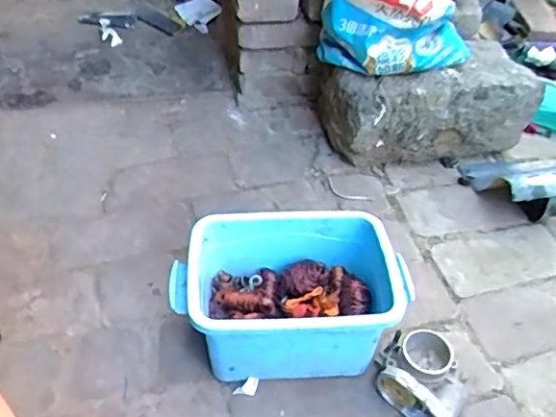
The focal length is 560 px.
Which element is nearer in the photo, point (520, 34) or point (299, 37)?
point (299, 37)

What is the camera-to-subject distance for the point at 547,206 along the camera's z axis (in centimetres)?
94.5

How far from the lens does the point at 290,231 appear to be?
792 millimetres

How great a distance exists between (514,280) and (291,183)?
41.3cm

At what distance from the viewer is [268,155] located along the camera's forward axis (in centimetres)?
110.4

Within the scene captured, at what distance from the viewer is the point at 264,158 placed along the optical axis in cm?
109.3

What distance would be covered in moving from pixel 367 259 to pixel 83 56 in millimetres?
882

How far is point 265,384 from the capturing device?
75.8 cm

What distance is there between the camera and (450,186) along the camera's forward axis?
1.034 meters

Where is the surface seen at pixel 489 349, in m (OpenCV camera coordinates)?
(0.308, 0.206, 0.814)

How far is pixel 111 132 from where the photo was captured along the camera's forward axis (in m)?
1.147

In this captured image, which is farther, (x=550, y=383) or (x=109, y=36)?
(x=109, y=36)

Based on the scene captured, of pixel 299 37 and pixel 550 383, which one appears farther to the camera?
pixel 299 37

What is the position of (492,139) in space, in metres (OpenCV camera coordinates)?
(0.402, -0.129, 1.056)

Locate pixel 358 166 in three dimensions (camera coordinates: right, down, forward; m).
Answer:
(0.151, -0.079, 1.057)

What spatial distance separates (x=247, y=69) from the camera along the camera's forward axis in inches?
44.63

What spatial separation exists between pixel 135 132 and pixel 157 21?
1.252 feet

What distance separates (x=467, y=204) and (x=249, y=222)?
17.32 inches

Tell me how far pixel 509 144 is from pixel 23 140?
37.32 inches

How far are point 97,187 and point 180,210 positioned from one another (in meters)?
0.167

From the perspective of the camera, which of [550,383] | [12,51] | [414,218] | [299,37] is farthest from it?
[12,51]

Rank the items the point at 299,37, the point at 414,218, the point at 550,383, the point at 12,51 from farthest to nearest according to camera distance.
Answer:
the point at 12,51 > the point at 299,37 > the point at 414,218 > the point at 550,383

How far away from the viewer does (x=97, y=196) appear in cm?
102.1
